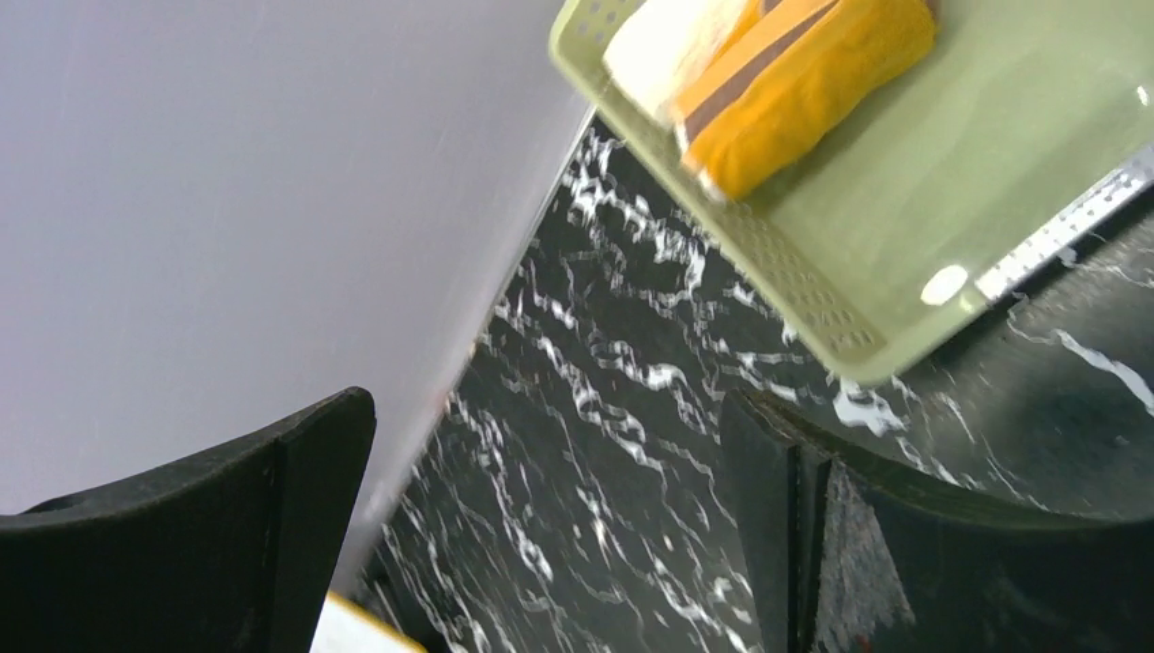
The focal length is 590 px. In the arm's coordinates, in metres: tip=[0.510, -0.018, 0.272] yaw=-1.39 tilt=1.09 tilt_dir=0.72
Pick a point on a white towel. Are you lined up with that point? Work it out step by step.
White towel: pixel (667, 41)
Going straight down, the gripper lands at: (870, 358)
Gap right in the image ≈ -0.088 m
Gap up in the image ≈ 0.185 m
Image right, in the arm's axes = (cos(yaw), sin(yaw)) = (cos(-1.39), sin(-1.39)) = (0.180, -0.984)
Image up, in the arm's axes = (-sin(yaw), cos(yaw)) = (0.984, 0.180)
Move = gap right × image right + gap up × image up = -0.088 × (0.180, -0.984) + 0.185 × (0.984, 0.180) = (0.166, 0.120) m
New position = tip + move = (0.510, -0.018) + (0.166, 0.120) = (0.676, 0.102) m
Distance to move = √(0.166² + 0.120²) = 0.205 m
Lined up (within 0.02 m)? 0.205 ≥ 0.02, so no
